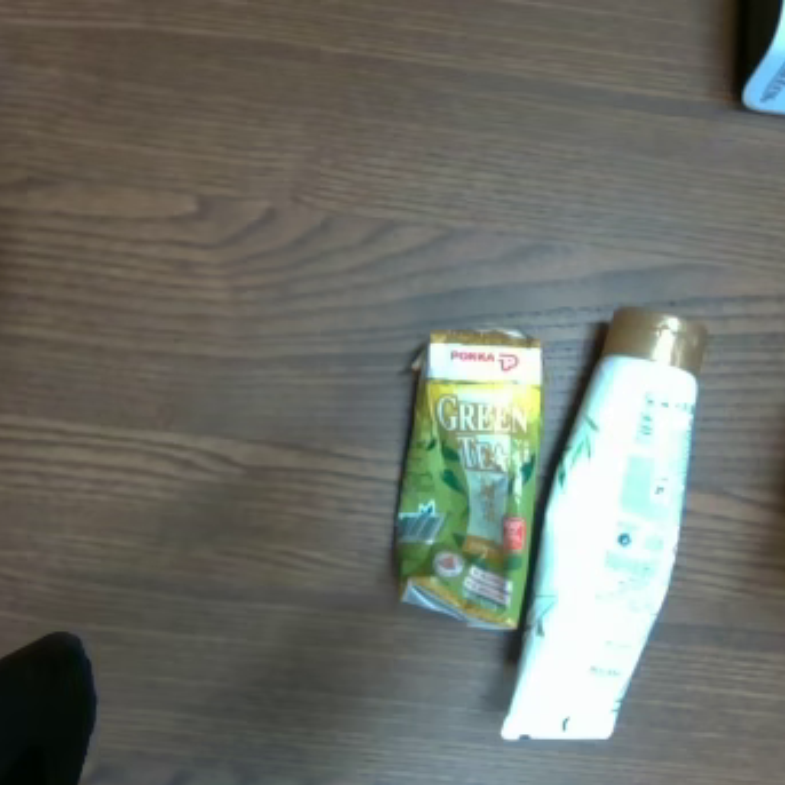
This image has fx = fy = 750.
1. Which side of the white squeeze tube do I nudge, left or right, so it ends up closer to the middle of the image?
Right.
2. From the camera's viewpoint, would 'go left of the white squeeze tube' be a good hint for finding the tea packet at 470,479?
Yes.
